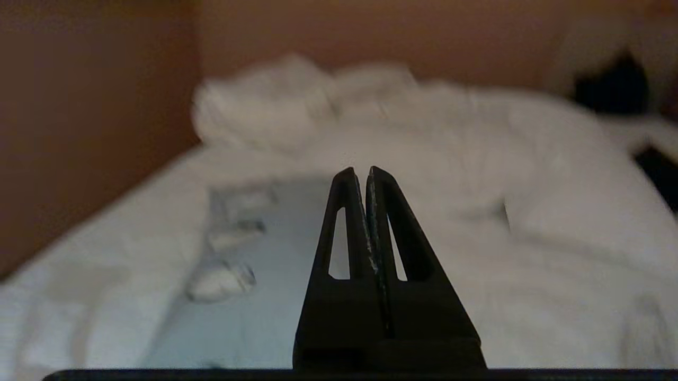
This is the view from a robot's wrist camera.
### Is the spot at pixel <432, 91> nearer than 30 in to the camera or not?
No.

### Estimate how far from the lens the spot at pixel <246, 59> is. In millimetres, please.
About 2446 mm.

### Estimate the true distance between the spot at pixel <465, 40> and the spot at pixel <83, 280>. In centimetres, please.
About 228.5 cm.

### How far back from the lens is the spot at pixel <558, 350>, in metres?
About 0.612 m.

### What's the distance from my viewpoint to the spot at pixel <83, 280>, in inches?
About 27.1 in.

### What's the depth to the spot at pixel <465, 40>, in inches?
About 85.4 in.

